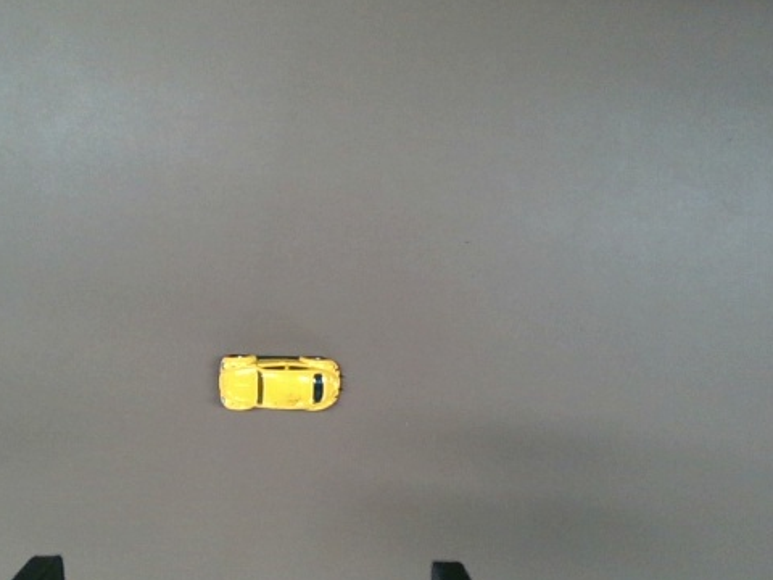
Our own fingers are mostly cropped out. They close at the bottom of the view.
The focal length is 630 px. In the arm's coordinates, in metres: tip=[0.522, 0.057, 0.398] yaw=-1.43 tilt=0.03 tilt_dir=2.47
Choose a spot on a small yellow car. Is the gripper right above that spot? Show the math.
Small yellow car: at (279, 382)
Where the gripper would land: (287, 352)
Gap right in the image ~ -0.006 m
Gap up in the image ~ -0.020 m
Image right, in the arm's axes = (cos(yaw), sin(yaw)) = (cos(-1.43), sin(-1.43)) = (0.140, -0.990)
Image up, in the arm's axes = (-sin(yaw), cos(yaw)) = (0.990, 0.140)
Move = gap right * image right + gap up * image up = -0.006 * (0.140, -0.990) + (-0.020) * (0.990, 0.140) = (-0.021, 0.003) m
Goal = tip + move = (0.522, 0.057) + (-0.021, 0.003) = (0.501, 0.060) m
Length of the move = sqrt((-0.021)**2 + 0.003**2) = 0.021 m
Lined up (within 0.02 m)? 0.021 >= 0.02, so no
